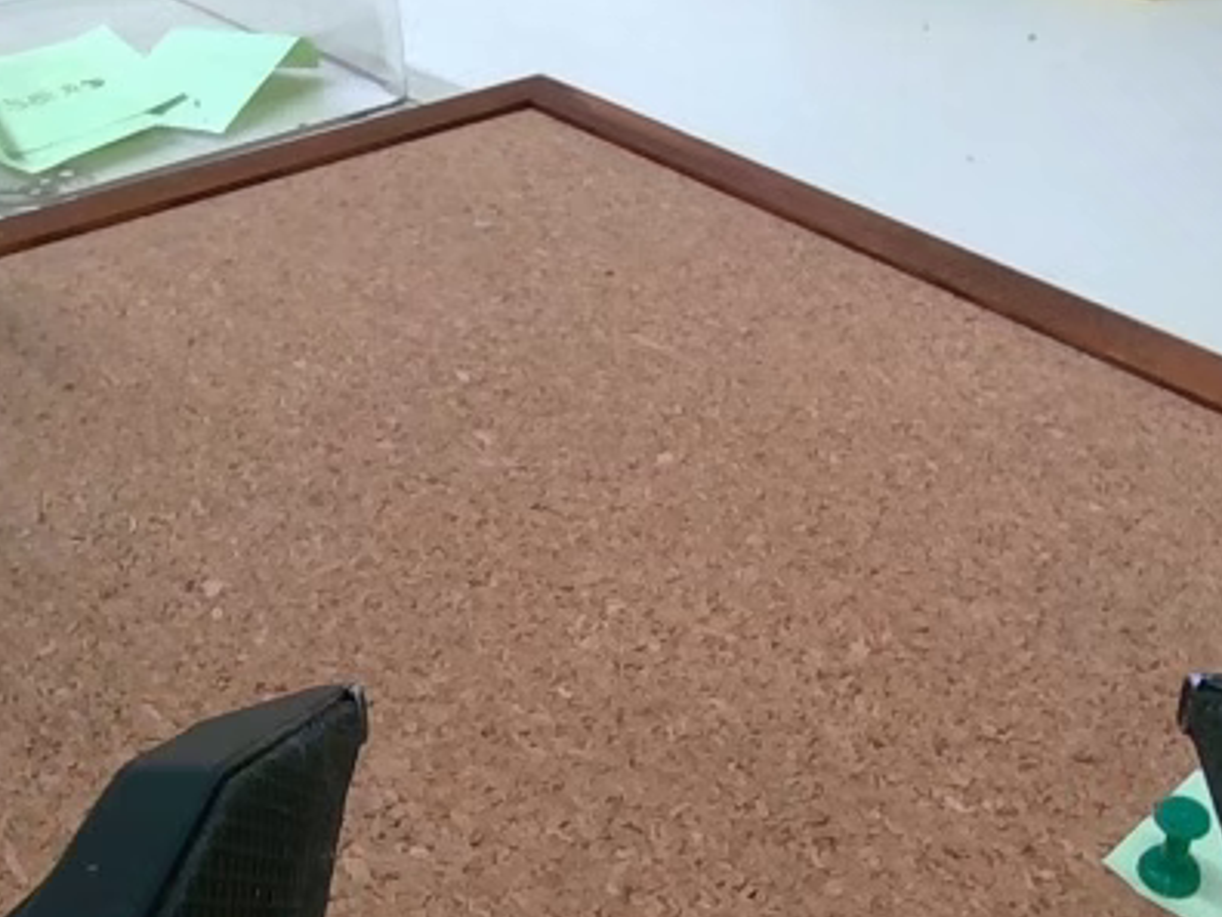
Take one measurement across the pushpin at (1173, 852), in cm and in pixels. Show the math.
Real span ≈ 1.4 cm
Edges: (1165, 896), (1184, 796)
Span in the image = √((1184 - 1165)² + (896 - 796)²) = 102 px
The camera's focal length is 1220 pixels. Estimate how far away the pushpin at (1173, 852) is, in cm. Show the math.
Distance = focal length · real span / span in the image = 1220 · 1.4 / 102 = 16.7 cm
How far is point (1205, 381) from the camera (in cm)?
26.1
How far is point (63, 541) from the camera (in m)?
0.218
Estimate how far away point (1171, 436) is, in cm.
24.6
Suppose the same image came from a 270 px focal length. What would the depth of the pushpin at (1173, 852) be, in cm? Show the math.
Distance = focal length · real span / span in the image = 270 · 1.4 / 102 = 3.7 cm
